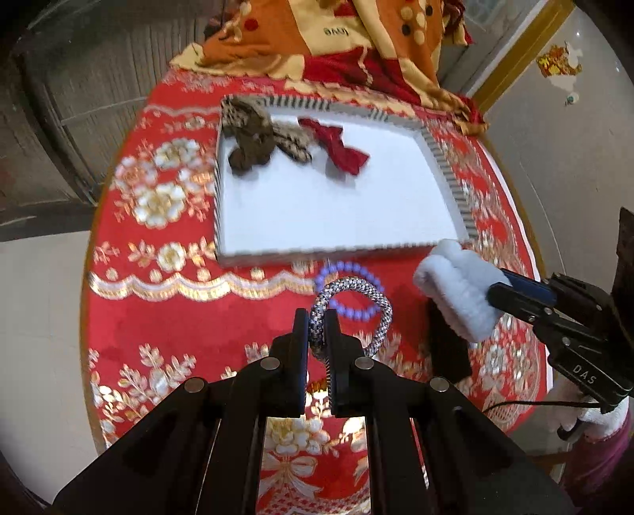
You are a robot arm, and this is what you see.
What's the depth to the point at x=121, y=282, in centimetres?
18.4 cm.
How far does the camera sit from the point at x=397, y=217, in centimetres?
29.8 cm.
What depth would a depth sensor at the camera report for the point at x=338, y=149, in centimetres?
26.2 cm.
